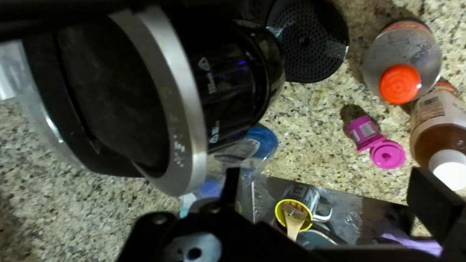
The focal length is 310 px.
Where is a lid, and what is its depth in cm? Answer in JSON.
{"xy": [400, 85], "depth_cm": 24.1}
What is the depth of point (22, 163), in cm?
40.9
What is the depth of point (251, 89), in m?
0.220
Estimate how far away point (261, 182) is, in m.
0.819
